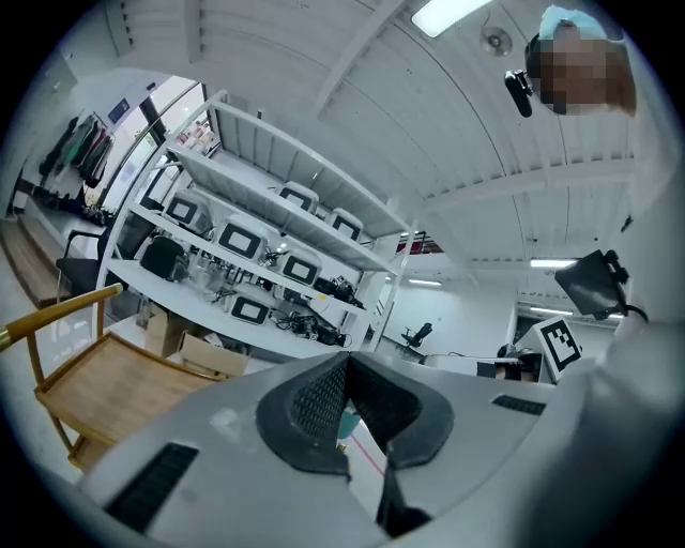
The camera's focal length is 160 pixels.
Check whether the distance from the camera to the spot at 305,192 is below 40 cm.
No.
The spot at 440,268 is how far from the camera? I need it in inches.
181 in.
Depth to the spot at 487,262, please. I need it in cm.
285 cm.
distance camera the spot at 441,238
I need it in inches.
101 in.
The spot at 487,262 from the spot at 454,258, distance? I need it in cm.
84 cm.
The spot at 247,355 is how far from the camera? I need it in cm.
89 cm.
